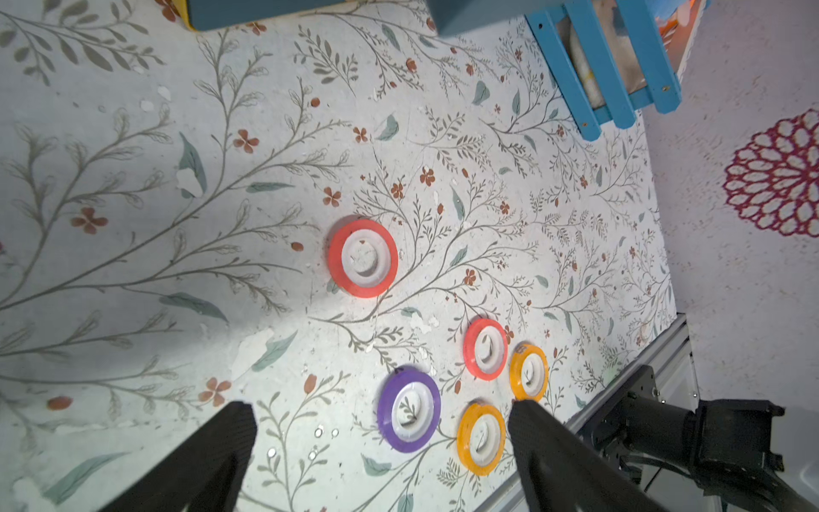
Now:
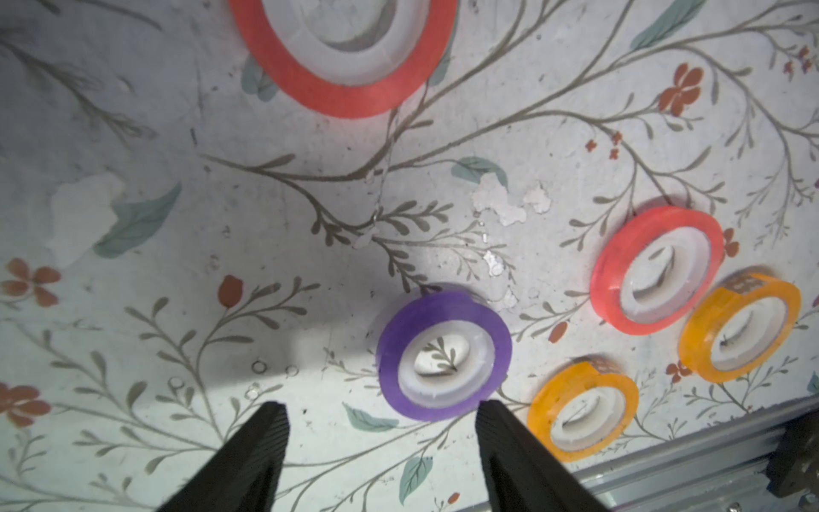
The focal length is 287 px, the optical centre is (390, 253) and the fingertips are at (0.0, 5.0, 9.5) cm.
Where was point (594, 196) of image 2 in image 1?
[454, 317]
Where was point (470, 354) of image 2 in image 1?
[421, 406]
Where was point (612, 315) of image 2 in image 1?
[477, 372]
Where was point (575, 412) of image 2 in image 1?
[479, 440]
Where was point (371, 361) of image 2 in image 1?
[375, 419]
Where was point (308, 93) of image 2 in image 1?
[350, 289]
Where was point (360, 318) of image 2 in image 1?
[369, 391]
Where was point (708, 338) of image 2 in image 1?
[519, 379]
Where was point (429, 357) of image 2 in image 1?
[402, 412]
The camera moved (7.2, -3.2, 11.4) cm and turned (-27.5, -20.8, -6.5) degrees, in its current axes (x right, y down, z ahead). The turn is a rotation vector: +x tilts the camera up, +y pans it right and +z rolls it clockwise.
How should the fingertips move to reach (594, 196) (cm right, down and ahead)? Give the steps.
Same point in image 1: (454, 317)
Lens distortion: small, but non-square pixels can throw off triangulation
Depth: about 10.3 cm
Right of the camera: about 7.4 cm
Down from the camera: about -1.9 cm
Offset = (right, down, depth) - fingertips = (7.4, -1.9, 10.3) - (0.0, 5.0, 9.5) = (7.4, -6.9, 0.8) cm
Would the fingertips close on that exact spot? no
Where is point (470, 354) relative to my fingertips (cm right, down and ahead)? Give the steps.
Same point in image 1: (421, 406)
Lens distortion: small, but non-square pixels can throw off triangulation
Depth: about 11.9 cm
Right of the camera: about 3.4 cm
Down from the camera: about 3.9 cm
Offset = (right, down, depth) - fingertips = (3.4, 3.9, 11.9) - (0.0, 5.0, 9.5) = (3.4, -1.1, 2.4) cm
Would the fingertips close on that exact spot? no
